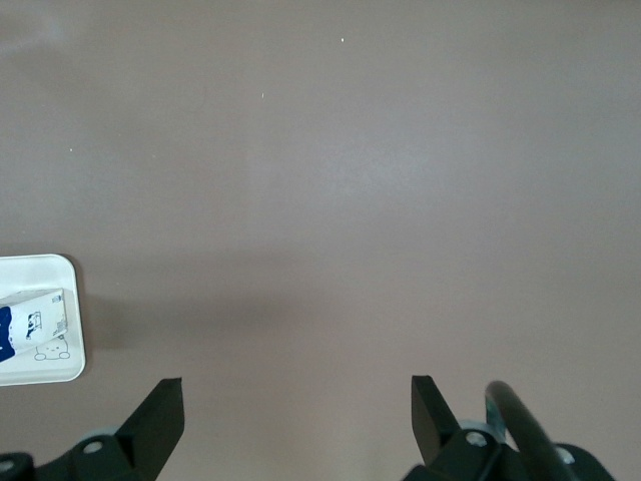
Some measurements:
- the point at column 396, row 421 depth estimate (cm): 69.8
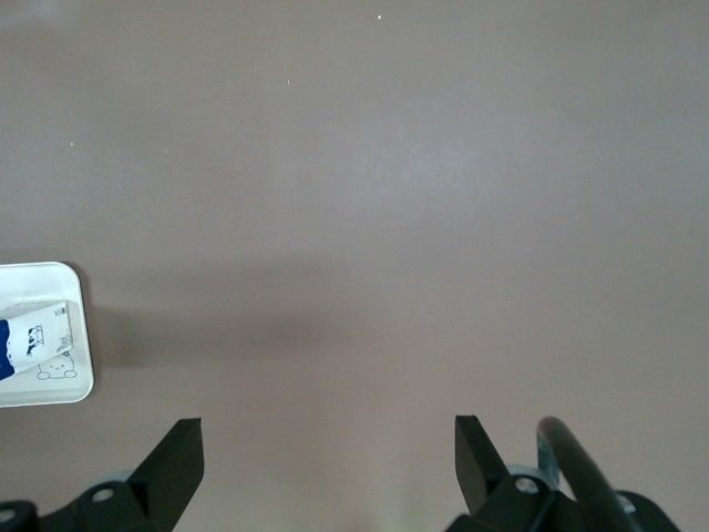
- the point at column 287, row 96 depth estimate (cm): 61.7
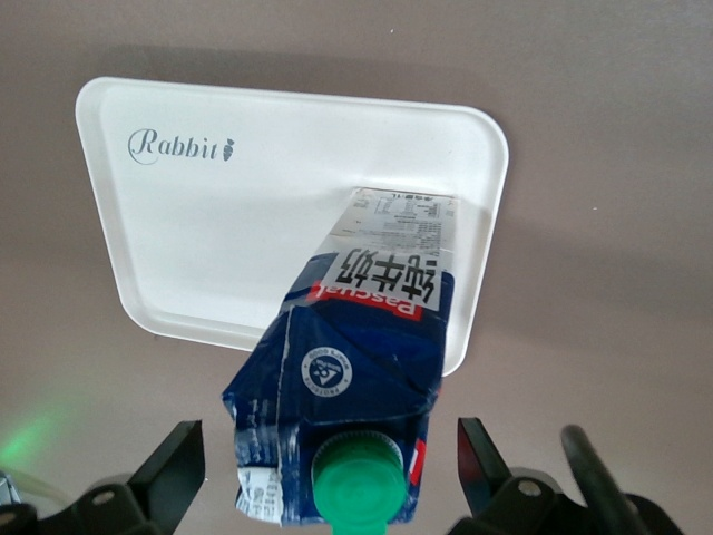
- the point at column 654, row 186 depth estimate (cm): 27.6
